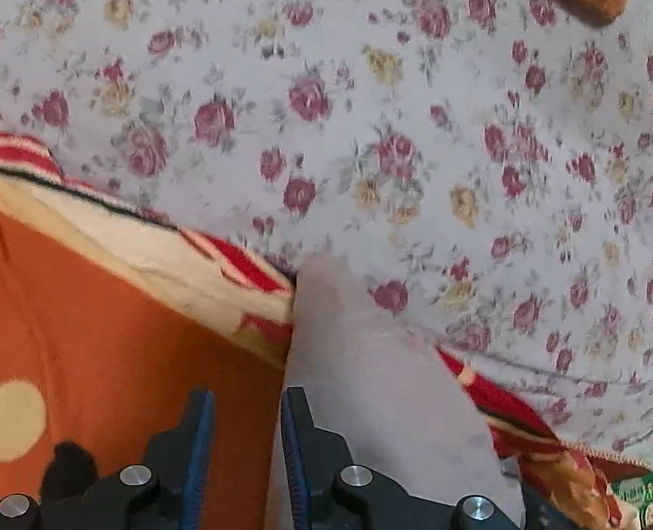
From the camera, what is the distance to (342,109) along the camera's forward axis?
9.39 inches

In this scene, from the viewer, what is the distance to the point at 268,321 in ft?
0.78

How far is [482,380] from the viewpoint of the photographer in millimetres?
294

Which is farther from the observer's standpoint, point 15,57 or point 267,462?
point 15,57

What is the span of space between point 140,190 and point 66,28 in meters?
0.13

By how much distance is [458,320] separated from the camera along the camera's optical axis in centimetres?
28.3

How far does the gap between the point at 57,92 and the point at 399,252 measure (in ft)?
0.83

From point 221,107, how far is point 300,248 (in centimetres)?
10.2

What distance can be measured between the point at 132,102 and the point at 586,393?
1.496 ft

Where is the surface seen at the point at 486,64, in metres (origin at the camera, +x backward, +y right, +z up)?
(-0.257, 0.124, 0.148)

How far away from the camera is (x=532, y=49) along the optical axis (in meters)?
0.26

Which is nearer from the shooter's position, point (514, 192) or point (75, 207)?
point (75, 207)

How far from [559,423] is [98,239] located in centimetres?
44.0

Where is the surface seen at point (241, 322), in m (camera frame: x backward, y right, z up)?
(-0.227, -0.049, -0.033)

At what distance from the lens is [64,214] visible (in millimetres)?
200

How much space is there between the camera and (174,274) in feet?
0.73

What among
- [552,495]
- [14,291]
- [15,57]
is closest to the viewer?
[14,291]

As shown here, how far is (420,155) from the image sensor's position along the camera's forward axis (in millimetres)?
252

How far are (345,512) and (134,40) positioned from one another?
26.9 centimetres

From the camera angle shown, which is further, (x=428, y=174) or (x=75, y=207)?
(x=428, y=174)

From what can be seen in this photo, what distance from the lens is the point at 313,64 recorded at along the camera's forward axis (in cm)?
23.1

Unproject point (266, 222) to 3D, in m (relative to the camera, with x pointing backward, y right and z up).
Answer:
(-0.250, -0.037, 0.027)

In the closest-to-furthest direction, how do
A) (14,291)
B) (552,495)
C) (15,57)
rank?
(14,291)
(15,57)
(552,495)
